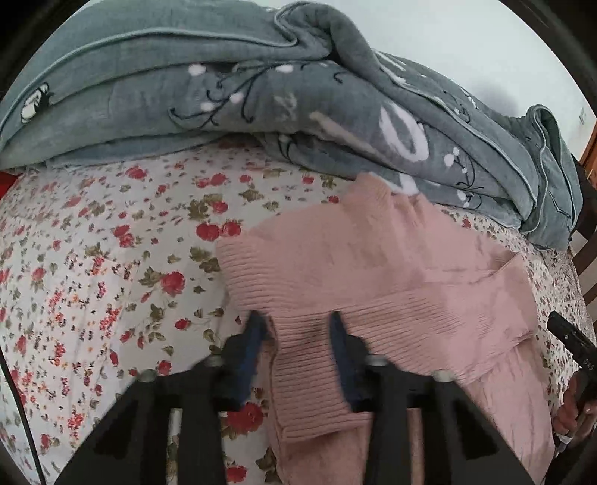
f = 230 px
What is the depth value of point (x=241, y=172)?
That's 25.6 cm.
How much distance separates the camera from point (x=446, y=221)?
27.5 cm or so.
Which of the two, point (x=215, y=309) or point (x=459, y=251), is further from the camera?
Point (x=459, y=251).
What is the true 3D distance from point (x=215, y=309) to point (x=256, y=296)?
Around 4.4 cm.
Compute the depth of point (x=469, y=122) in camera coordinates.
Approximately 24.3 cm.
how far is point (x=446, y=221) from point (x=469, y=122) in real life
Around 18.5 cm.
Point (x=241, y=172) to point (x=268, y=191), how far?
It comes to 4.7 cm.
